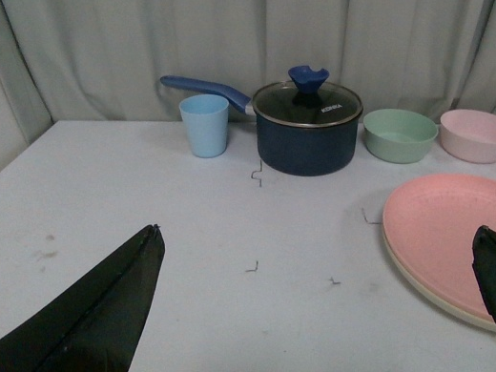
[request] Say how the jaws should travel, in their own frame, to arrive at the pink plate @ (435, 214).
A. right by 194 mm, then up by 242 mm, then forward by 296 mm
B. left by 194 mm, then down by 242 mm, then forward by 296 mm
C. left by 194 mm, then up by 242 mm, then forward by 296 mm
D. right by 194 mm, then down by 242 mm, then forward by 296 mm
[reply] D. right by 194 mm, then down by 242 mm, then forward by 296 mm
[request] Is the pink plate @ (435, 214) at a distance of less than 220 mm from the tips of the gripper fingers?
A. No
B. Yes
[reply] A. No
